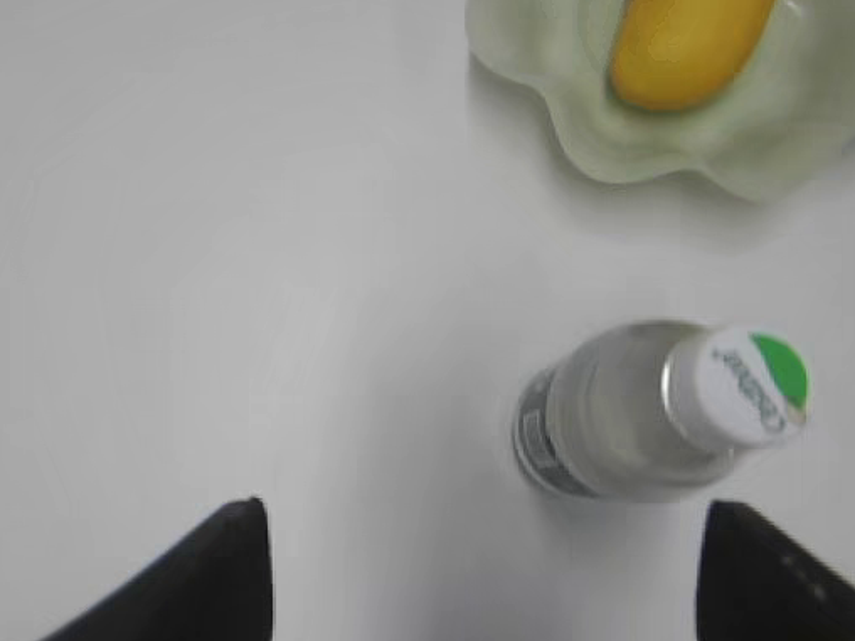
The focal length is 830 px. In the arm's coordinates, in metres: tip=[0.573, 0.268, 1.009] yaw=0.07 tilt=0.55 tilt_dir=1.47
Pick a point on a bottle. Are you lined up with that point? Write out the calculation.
Bottle: pixel (657, 406)
Spot straight below the gripper: (416, 518)
Offset right in the picture ~ 0.060 m
Offset up in the picture ~ 0.035 m
Picture right, in the arm's axes = (cos(yaw), sin(yaw)) = (cos(0.07), sin(0.07)) = (0.998, 0.070)
Picture up, in the arm's axes = (-sin(yaw), cos(yaw)) = (-0.070, 0.998)
Move = offset right * picture right + offset up * picture up = 0.060 * (0.998, 0.070) + 0.035 * (-0.070, 0.998) = (0.057, 0.039) m
Goal = tip + move = (0.573, 0.268) + (0.057, 0.039) = (0.630, 0.307) m
Length of the move = sqrt(0.057**2 + 0.039**2) = 0.069 m
Lined up (within 0.02 m)? 0.069 >= 0.02, so no
